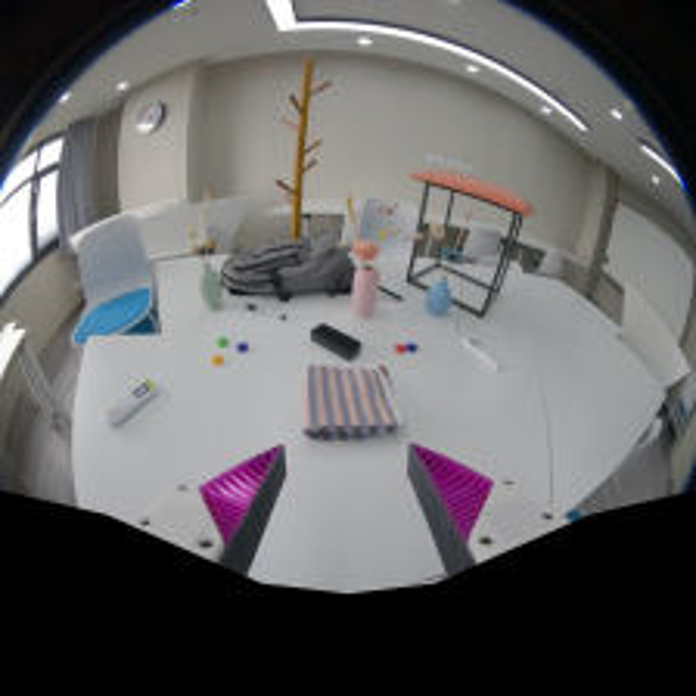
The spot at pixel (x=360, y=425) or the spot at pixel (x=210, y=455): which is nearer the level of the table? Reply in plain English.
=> It's the spot at pixel (x=210, y=455).
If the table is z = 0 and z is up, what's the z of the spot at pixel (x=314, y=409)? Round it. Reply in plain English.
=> It's 0.03 m up.
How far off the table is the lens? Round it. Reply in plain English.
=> The camera is at 0.44 m.
